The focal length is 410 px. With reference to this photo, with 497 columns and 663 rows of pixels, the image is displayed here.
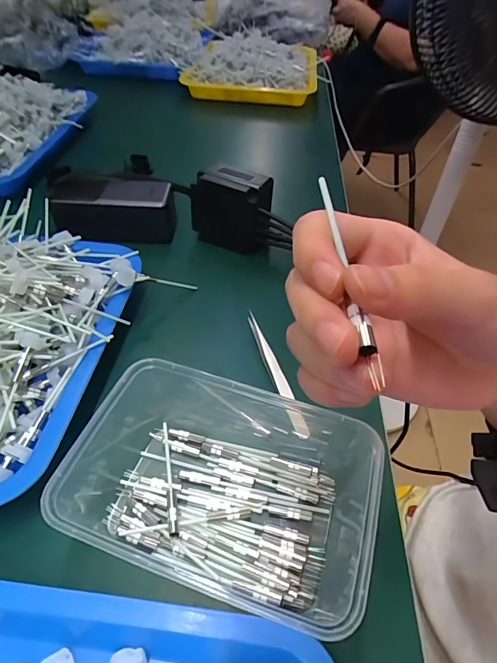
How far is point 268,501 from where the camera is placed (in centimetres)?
27.1

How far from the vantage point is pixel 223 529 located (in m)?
0.256

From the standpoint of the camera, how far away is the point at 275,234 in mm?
434

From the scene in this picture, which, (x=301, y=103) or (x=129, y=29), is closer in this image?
(x=301, y=103)

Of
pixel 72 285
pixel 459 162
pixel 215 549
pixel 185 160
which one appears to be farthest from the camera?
pixel 185 160

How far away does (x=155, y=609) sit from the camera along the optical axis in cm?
21.1

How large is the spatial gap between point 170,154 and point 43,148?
0.333m

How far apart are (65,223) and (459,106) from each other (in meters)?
0.509

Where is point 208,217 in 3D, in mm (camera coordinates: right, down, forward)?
(-44, -126, 451)

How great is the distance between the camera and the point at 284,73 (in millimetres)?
782

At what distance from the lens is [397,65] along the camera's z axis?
131.3 centimetres

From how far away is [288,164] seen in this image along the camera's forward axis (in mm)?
677

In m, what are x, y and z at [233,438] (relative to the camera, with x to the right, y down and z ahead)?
(-0.011, 0.078, 0.298)

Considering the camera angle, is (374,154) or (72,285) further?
(374,154)

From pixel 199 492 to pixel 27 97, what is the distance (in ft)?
2.088

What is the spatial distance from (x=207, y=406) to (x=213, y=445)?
0.099ft

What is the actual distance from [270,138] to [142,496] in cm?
59.4

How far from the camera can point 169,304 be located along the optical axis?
0.397 meters

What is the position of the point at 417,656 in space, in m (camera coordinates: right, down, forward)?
(0.096, 0.185, 0.231)

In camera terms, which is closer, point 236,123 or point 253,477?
point 253,477

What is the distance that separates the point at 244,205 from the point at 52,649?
37.3 centimetres

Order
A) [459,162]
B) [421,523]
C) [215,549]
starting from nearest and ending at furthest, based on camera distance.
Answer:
[215,549]
[421,523]
[459,162]

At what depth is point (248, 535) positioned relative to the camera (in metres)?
0.255
